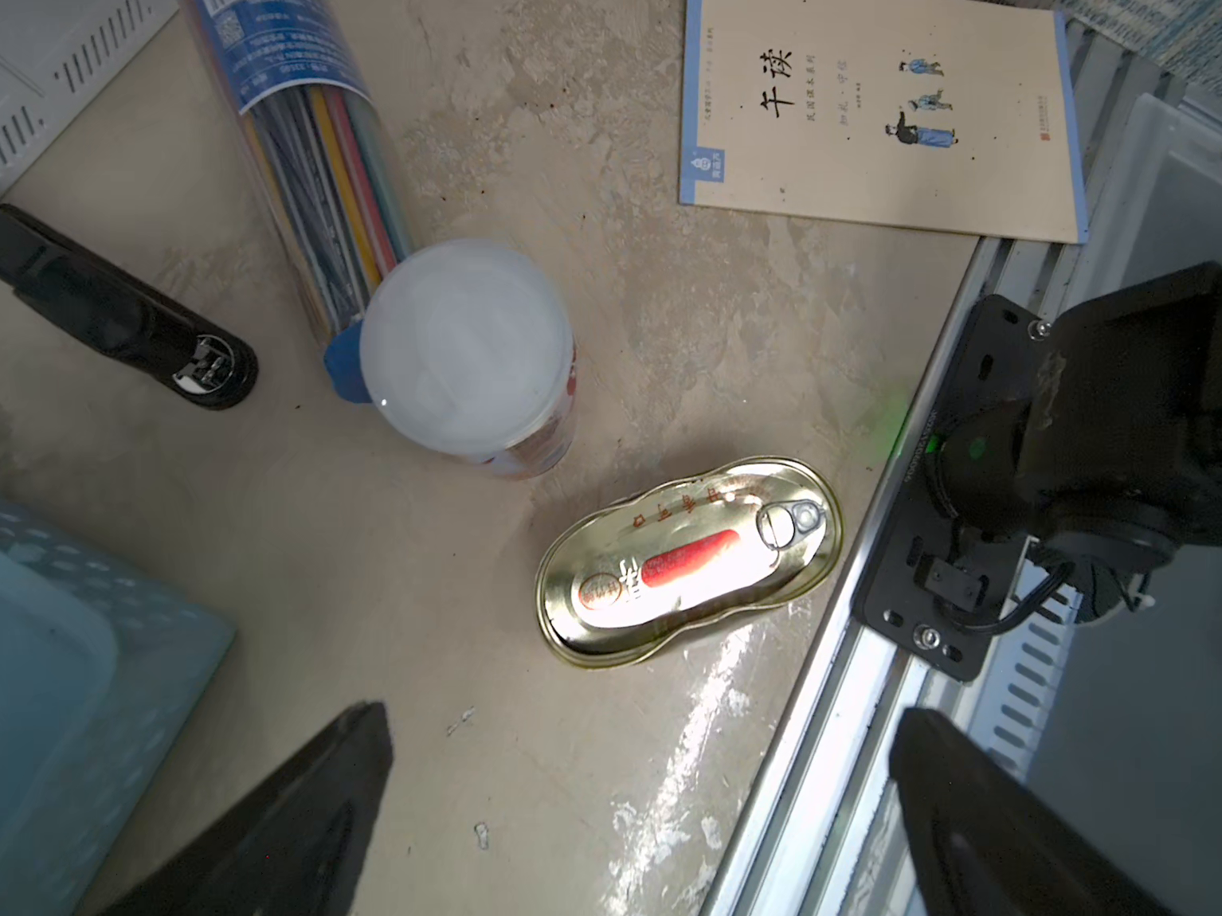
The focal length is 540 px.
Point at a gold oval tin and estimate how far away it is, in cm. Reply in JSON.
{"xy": [726, 542], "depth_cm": 24.6}
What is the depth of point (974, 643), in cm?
27.9
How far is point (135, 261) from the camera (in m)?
0.270
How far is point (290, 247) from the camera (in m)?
0.240
